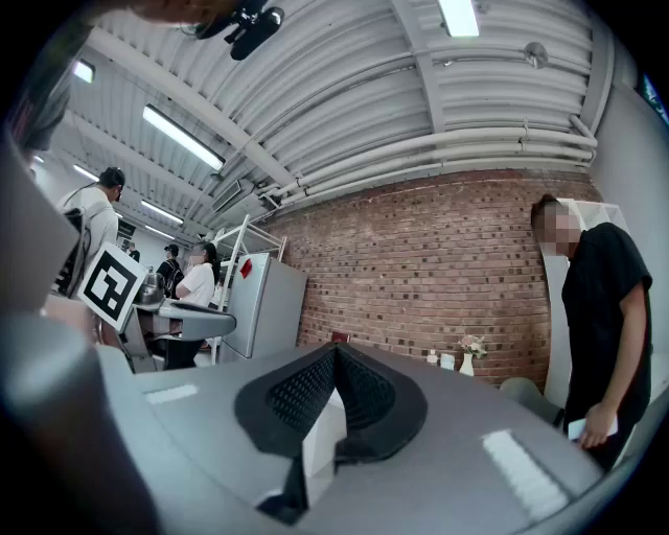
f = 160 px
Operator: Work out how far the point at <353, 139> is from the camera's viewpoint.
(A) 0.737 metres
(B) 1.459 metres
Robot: B
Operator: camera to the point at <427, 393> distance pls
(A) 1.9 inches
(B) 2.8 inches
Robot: A
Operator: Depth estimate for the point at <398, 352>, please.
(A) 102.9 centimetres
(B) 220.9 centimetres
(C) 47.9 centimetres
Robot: A
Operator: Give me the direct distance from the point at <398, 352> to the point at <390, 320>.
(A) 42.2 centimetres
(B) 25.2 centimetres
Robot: B
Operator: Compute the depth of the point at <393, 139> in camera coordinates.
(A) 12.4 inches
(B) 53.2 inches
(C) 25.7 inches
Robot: B
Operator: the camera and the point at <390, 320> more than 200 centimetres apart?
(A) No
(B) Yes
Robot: A
